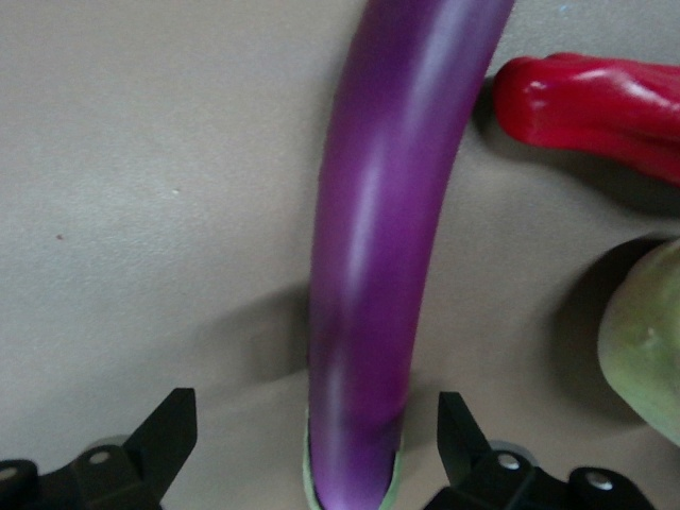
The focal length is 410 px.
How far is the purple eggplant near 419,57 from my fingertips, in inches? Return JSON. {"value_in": 5.2}
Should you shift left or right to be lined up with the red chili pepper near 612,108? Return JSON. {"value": "right"}
